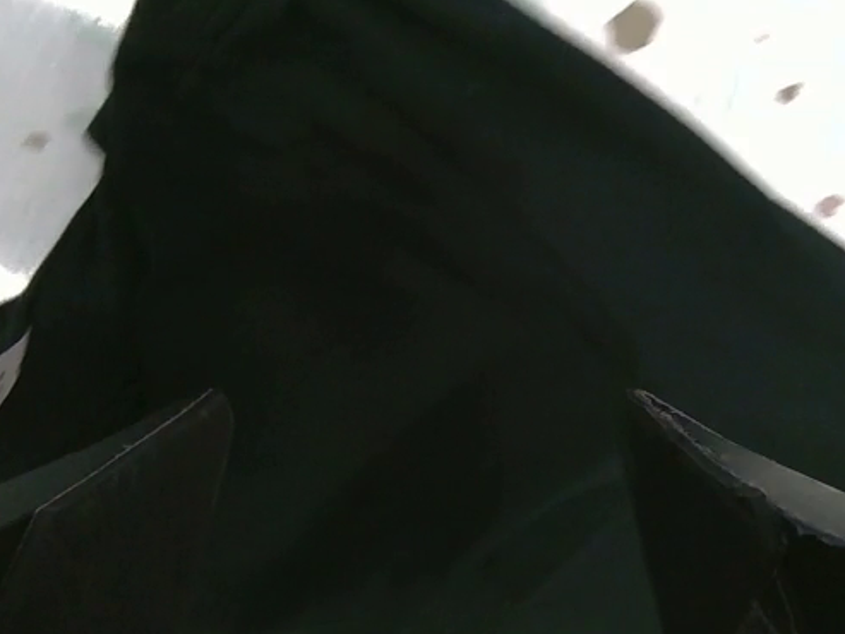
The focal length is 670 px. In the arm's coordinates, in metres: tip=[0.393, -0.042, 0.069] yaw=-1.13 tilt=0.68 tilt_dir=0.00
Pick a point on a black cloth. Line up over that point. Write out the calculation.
Black cloth: at (384, 218)
Spot straight below the gripper: (374, 340)
Offset right in the image ≈ 0.005 m
Offset up in the image ≈ 0.035 m
Image right, in the arm's axes = (cos(yaw), sin(yaw)) = (cos(-1.13), sin(-1.13)) = (0.427, -0.904)
Image up, in the arm's axes = (-sin(yaw), cos(yaw)) = (0.904, 0.427)
Move = offset right × image right + offset up × image up = 0.005 × (0.427, -0.904) + 0.035 × (0.904, 0.427) = (0.034, 0.010) m
Target = tip + move = (0.393, -0.042) + (0.034, 0.010) = (0.427, -0.032) m
Distance to move = √(0.034² + 0.010²) = 0.035 m
Lined up already (within 0.02 m)? 0.035 ≥ 0.02, so no
